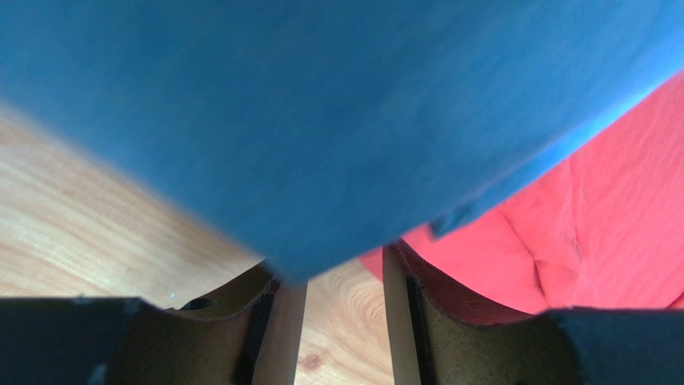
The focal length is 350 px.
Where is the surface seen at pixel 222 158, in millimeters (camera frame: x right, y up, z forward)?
(-45, 14, 126)

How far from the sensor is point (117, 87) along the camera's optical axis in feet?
0.335

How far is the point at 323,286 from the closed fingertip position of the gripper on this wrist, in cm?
3.8

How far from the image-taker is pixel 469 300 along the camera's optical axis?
0.253 ft

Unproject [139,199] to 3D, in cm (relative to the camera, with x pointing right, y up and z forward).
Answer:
(-7.1, -0.1, 11.7)

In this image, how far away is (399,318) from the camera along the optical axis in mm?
98

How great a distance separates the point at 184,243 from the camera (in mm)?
132

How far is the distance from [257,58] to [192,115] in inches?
1.15

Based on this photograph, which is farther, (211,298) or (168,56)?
(168,56)

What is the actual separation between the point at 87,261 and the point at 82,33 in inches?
2.93

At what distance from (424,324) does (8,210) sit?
0.123 meters

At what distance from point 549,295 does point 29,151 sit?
0.952 feet

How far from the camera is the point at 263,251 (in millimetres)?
148

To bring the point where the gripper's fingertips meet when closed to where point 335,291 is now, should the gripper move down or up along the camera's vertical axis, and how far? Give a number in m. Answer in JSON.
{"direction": "down", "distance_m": 0.031}

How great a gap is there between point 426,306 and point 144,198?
3.92 inches

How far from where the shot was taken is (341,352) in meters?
0.206

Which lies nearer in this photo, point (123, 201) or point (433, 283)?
point (433, 283)

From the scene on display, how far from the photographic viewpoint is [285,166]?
13.6 centimetres

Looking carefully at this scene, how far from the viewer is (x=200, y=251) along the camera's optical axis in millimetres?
136

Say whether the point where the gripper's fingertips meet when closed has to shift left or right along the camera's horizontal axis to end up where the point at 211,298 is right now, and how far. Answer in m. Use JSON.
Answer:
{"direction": "left", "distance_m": 0.030}

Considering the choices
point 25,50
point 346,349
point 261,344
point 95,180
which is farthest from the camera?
point 346,349

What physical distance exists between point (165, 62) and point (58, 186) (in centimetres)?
5.0

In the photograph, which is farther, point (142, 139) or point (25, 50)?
point (142, 139)

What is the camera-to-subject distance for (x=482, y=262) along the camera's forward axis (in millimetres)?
214

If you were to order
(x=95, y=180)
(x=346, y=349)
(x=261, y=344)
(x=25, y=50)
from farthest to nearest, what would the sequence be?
1. (x=346, y=349)
2. (x=95, y=180)
3. (x=25, y=50)
4. (x=261, y=344)

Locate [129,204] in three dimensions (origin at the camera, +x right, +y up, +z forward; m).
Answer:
(-0.074, -0.003, 0.117)

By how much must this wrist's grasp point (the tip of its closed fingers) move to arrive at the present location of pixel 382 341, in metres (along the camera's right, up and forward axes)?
(0.024, -0.074, 0.071)
